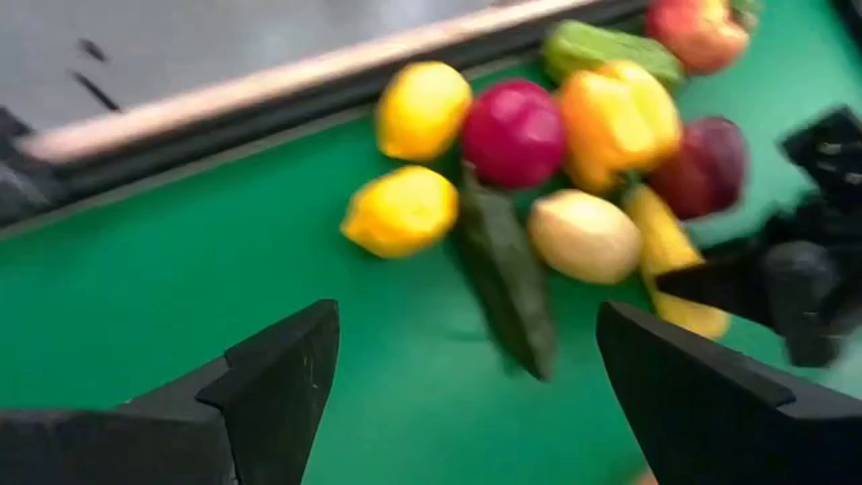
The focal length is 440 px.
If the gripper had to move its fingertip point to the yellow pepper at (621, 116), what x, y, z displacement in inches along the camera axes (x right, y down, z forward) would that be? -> [4.3, -4.0, 6.5]
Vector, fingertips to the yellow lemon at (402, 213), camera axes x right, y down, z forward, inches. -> [-1.1, -1.5, 5.4]
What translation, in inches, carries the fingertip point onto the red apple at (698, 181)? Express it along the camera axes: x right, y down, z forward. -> [7.1, -2.6, 7.9]
